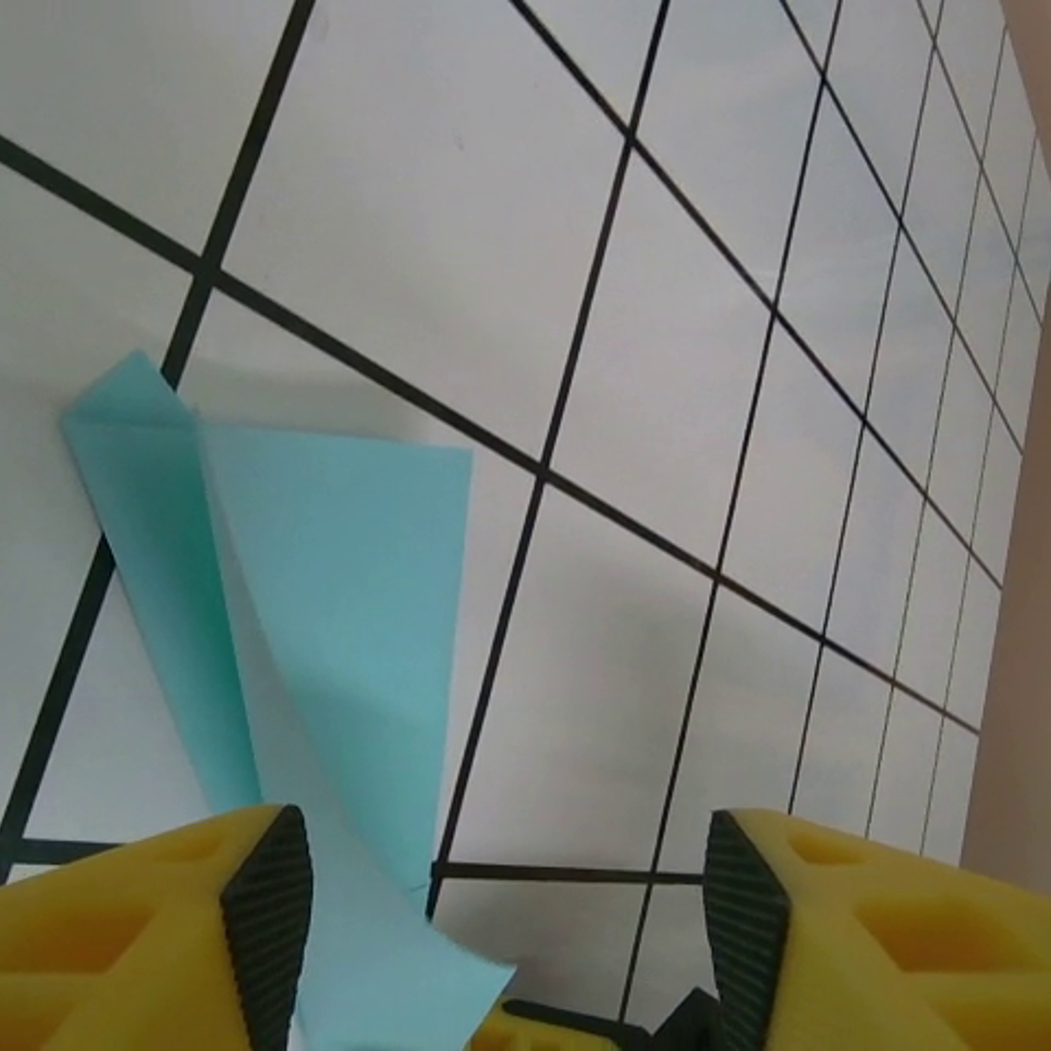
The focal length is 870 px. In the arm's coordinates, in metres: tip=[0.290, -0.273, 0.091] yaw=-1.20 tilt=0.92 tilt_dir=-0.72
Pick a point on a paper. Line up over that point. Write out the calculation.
Paper: pixel (287, 559)
Spot straight below the gripper: (139, 704)
Gap right in the picture ≈ 0.030 m
Gap up in the picture ≈ 0.023 m
Picture right, in the arm's axes = (cos(yaw), sin(yaw)) = (cos(-1.20), sin(-1.20)) = (0.362, -0.932)
Picture up, in the arm's axes = (-sin(yaw), cos(yaw)) = (0.932, 0.362)
Move = gap right × picture right + gap up × picture up = 0.030 × (0.362, -0.932) + 0.023 × (0.932, 0.362) = (0.032, -0.020) m
New position = tip + move = (0.290, -0.273) + (0.032, -0.020) = (0.322, -0.293) m
Distance to move = √(0.032² + (-0.020)²) = 0.038 m
Lined up before moving (within 0.02 m)? 0.038 ≥ 0.02, so no
